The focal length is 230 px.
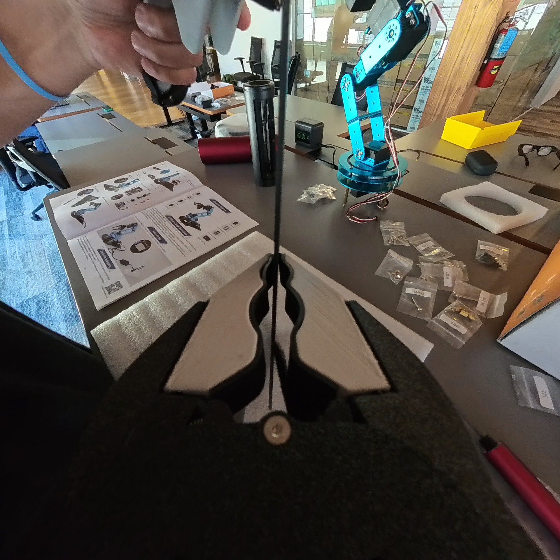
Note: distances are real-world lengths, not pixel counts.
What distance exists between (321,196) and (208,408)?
484mm

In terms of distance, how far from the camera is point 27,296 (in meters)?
1.756

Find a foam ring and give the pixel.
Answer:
[494,209]

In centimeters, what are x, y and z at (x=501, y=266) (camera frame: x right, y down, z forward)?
(32.5, -2.0, 34.5)

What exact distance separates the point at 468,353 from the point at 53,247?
296.9cm

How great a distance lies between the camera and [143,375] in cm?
6.7

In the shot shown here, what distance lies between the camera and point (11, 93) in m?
0.235

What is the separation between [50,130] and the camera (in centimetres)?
232.6

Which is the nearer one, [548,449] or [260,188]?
[548,449]

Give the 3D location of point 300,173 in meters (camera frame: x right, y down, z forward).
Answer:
(0.049, -0.260, 0.574)

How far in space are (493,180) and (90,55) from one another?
1380 mm

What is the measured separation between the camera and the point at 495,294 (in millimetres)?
315

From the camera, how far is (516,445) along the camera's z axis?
20.8cm

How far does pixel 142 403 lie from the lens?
0.060m

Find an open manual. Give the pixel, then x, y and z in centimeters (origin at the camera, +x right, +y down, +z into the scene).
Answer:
(145, 224), at (-26.0, -10.7, 45.4)

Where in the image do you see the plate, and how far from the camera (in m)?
(280, 151), 0.120 m

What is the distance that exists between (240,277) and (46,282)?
2.506m

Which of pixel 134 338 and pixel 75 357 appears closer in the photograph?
pixel 75 357

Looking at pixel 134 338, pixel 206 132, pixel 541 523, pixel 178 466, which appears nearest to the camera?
pixel 178 466

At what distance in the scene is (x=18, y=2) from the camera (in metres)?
0.191
